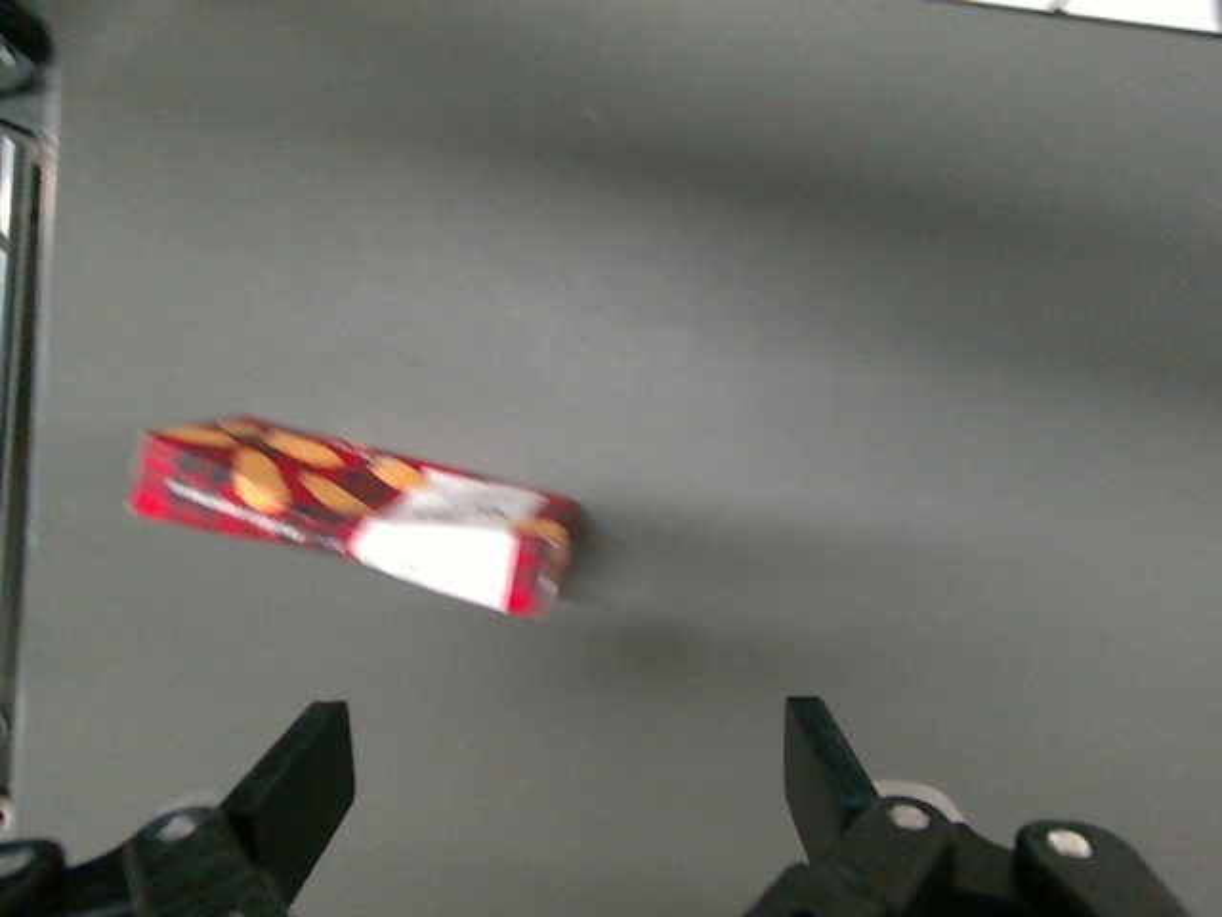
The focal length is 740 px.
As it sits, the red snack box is 10.8 cm tall.
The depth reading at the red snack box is 35.6 cm.
